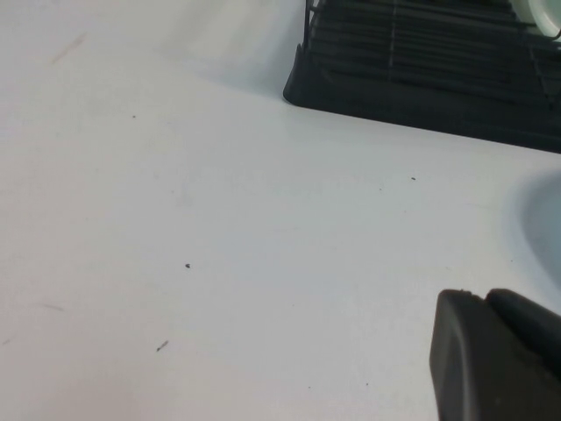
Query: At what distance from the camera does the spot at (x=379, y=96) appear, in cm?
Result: approximately 41.6 centimetres
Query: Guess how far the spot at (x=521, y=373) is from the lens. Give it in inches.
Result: approximately 3.3 inches
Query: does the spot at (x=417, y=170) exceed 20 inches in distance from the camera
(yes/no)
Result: no
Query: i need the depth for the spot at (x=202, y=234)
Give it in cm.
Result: approximately 32.5 centimetres
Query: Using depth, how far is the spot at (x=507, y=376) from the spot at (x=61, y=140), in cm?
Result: approximately 37.9 centimetres
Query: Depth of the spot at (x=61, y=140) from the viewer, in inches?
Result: approximately 15.6 inches
